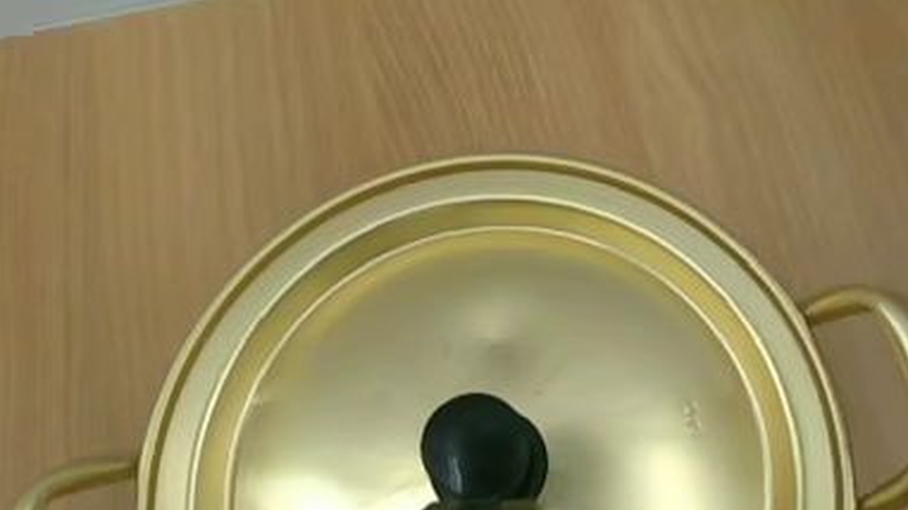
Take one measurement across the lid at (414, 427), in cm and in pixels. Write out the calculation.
Actual size ≈ 16.7 cm
Endpoints: (159, 402), (850, 470)
Apparent size = sqrt((850 - 159)^2 + (470 - 402)^2) = 694 px
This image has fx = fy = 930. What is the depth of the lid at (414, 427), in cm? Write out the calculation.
Distance from the camera = focal length * actual size / apparent size = 930 * 16.7 / 694 = 22.4 cm
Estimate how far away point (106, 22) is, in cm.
35.0
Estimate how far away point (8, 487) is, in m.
0.292
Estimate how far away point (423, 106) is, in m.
0.334
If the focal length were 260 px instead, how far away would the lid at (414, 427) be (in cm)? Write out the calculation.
Distance from the camera = focal length * actual size / apparent size = 260 * 16.7 / 694 = 6.3 cm
